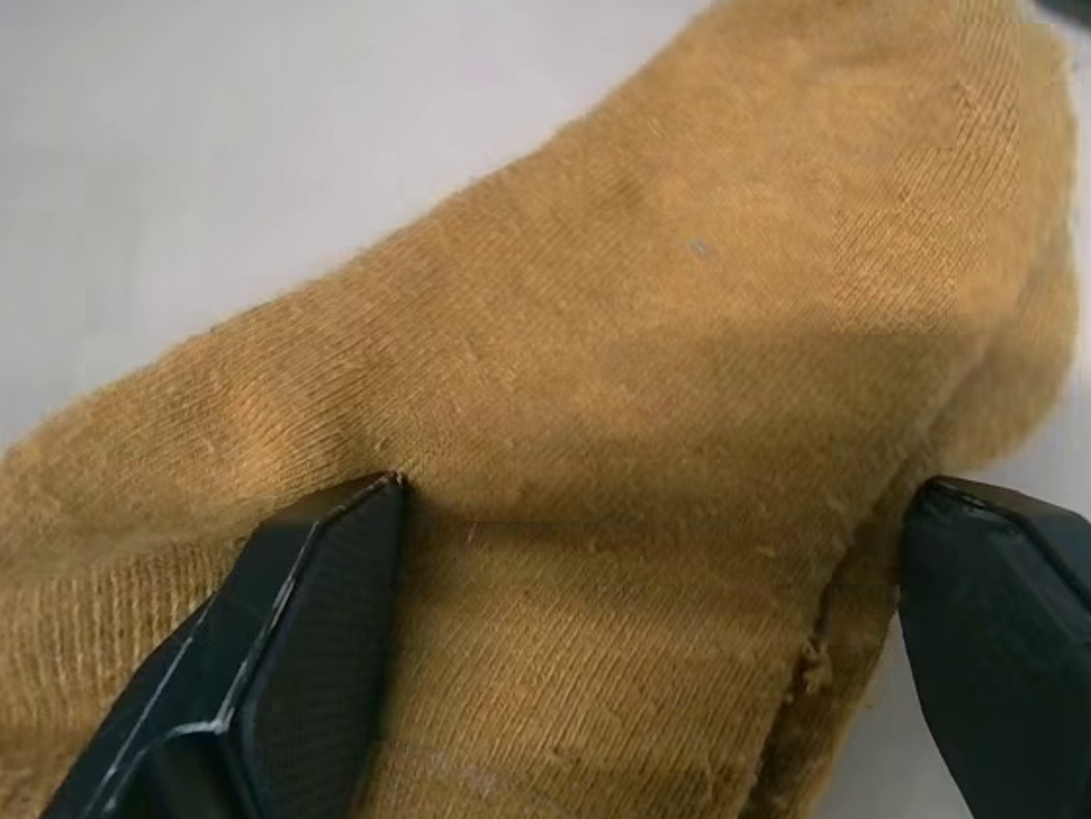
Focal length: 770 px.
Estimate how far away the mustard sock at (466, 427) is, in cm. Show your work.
True size ~ 13.0 cm
Endpoints: (37, 427), (1033, 427)
Apparent size = 1033 - 37 = 996 px
Depth = focal length * true size / apparent size = 770 * 13.0 / 996 = 10.1 cm
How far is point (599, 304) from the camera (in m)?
0.10
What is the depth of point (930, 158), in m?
0.10
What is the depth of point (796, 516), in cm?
8.7
